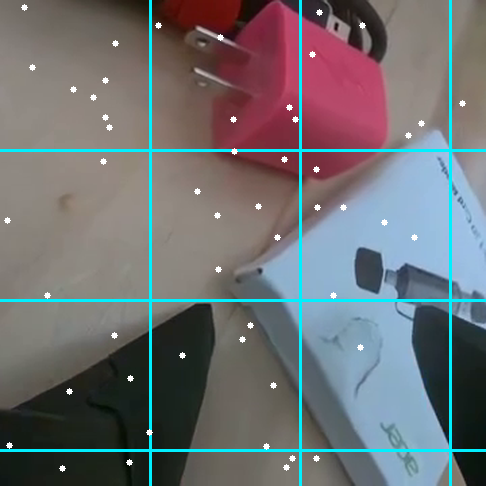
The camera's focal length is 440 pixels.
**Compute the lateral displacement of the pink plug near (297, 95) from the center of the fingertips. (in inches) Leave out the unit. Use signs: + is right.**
-0.2

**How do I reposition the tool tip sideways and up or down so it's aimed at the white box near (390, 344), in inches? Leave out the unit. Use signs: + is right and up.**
(+0.9, -0.5)

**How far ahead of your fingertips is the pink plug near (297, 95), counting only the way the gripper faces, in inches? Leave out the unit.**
0.3

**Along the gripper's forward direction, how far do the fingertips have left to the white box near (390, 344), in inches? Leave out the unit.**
0.3

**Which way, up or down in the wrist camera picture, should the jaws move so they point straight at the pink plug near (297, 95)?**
up

